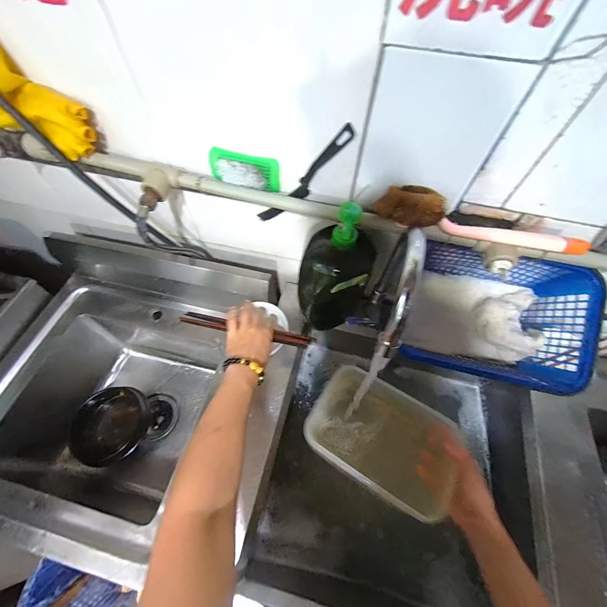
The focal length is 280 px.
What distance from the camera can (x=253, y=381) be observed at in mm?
399

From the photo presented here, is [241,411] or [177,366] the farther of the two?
[177,366]

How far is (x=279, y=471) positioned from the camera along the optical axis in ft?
1.947

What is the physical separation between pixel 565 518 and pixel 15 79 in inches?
40.74

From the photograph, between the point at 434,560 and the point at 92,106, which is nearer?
the point at 92,106

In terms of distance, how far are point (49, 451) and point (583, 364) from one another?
38.24 inches

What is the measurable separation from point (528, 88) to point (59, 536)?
0.824m

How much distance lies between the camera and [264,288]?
543mm

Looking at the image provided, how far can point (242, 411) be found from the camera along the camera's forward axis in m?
0.352

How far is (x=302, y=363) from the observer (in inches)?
28.28

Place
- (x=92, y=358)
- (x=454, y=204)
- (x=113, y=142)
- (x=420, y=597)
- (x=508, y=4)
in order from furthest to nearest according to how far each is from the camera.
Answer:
(x=92, y=358) > (x=420, y=597) > (x=113, y=142) > (x=454, y=204) > (x=508, y=4)

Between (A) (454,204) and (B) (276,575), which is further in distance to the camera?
(B) (276,575)

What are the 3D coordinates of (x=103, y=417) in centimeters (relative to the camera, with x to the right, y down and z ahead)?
(-47.2, 27.0, 66.4)

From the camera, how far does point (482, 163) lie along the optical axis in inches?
13.54

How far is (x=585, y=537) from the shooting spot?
453 millimetres

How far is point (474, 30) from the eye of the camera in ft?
0.820

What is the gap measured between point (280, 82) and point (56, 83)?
314 mm

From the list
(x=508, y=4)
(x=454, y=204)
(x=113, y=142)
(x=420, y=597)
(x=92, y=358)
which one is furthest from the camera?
(x=92, y=358)

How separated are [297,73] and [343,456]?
1.854 ft

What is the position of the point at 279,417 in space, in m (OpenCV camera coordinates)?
(-0.044, 0.213, 0.526)

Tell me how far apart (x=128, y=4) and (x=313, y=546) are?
33.55 inches

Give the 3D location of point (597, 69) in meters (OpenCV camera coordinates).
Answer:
(0.264, -0.210, 0.252)

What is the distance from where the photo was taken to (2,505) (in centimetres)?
43.9
